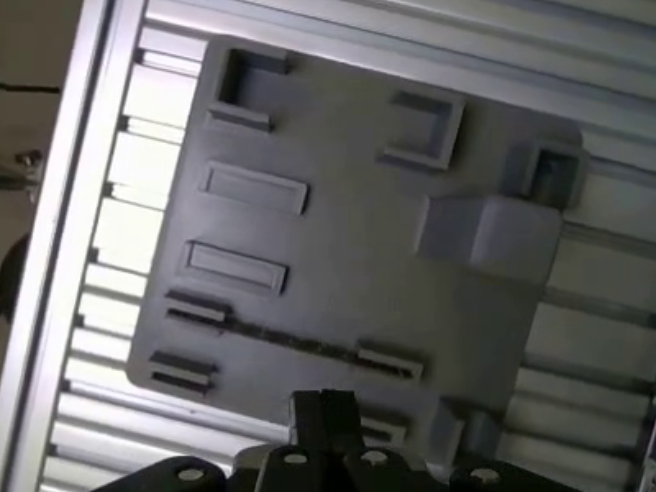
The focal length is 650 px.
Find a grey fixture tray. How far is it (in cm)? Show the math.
Location: (361, 232)
Edge pixels: (168, 207), (539, 300)
Size in pixels = sqrt((539 - 168)^2 + (300 - 207)^2) = 382 px
True size ≈ 21.6 cm
Depth = focal length * true size / size in pixels = 650 * 21.6 / 382 = 36.8 cm
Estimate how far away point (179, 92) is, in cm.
37.1
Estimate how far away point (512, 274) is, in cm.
22.9
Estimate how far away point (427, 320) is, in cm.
36.6
